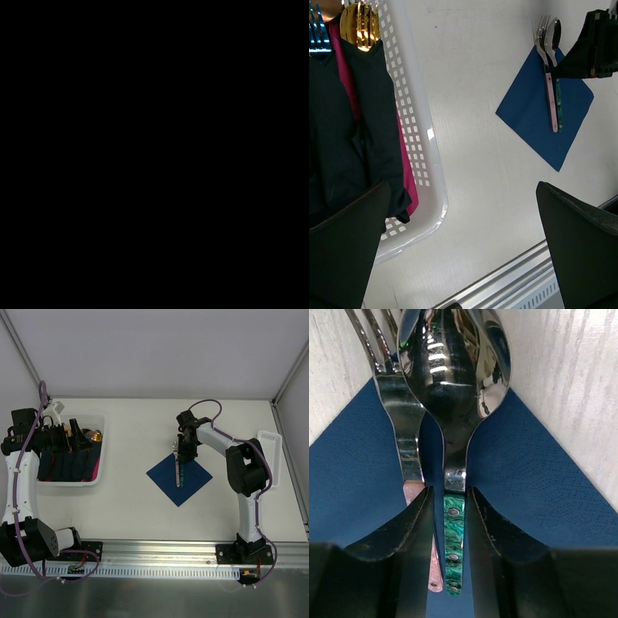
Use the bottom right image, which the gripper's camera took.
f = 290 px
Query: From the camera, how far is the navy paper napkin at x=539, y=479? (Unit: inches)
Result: 6.0 in.
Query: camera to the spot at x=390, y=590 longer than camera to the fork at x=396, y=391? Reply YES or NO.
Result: NO.
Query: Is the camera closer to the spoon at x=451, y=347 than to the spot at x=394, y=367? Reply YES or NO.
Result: YES.
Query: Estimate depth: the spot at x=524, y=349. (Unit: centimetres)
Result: 11.5 cm.
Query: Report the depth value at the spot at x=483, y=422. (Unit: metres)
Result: 0.136 m.
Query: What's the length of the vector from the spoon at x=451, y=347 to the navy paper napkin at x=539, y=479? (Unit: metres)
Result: 0.088 m.
